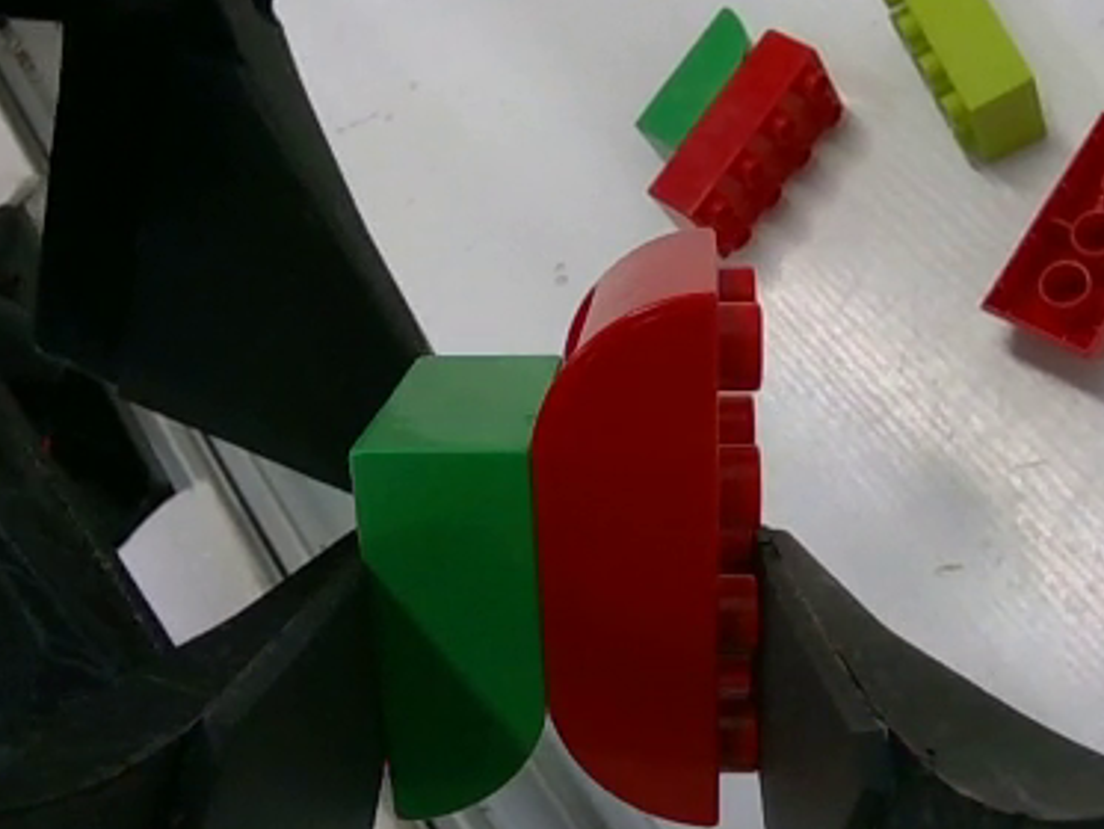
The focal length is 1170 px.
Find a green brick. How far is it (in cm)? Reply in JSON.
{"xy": [451, 572], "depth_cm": 12.3}
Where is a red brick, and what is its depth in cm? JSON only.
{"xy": [652, 531], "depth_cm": 12.1}
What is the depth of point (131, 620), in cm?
10.3
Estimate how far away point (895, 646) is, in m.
0.101
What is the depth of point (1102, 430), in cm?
30.5
